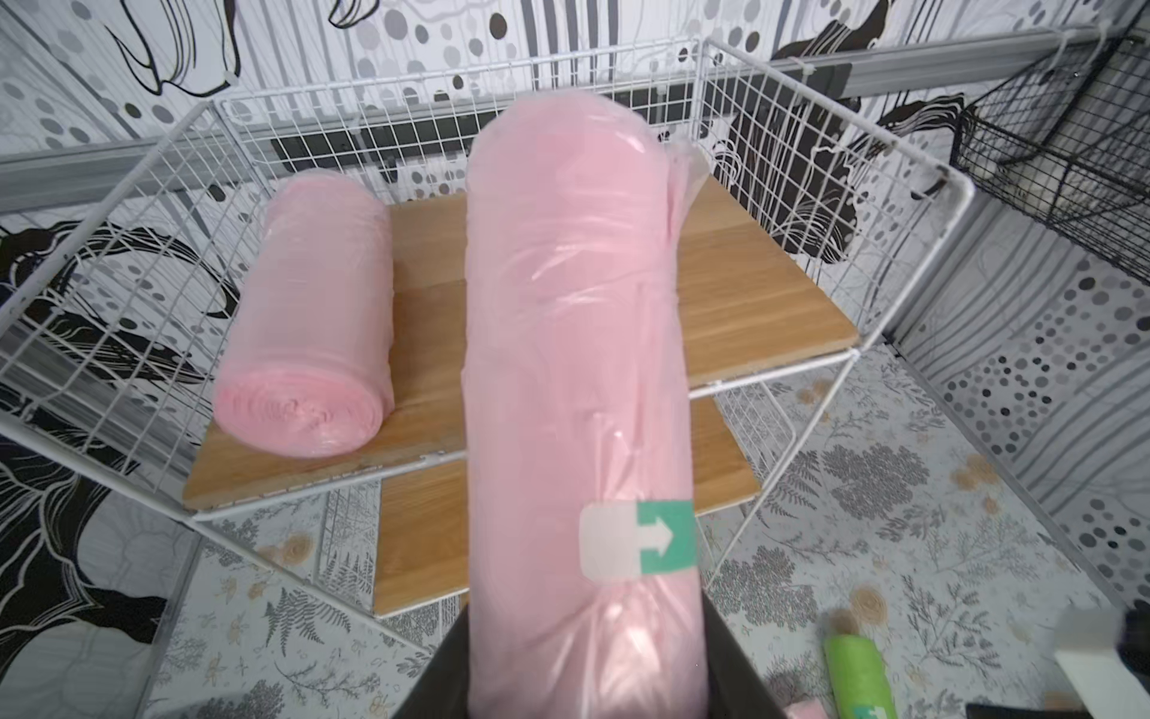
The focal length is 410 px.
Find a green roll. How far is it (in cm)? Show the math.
Pixel: (856, 667)
Endpoints: (832, 685), (885, 672)
Span in pixels = sqrt((885 - 832)**2 + (685 - 672)**2) = 55 px
True span ~ 5.3 cm
Depth = focal length * true span / span in pixels = 410 * 5.3 / 55 = 39.5 cm
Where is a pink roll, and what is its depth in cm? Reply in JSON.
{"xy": [305, 400], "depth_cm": 13.8}
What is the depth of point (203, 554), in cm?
54.7
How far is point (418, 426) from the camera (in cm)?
16.8
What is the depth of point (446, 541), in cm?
30.2
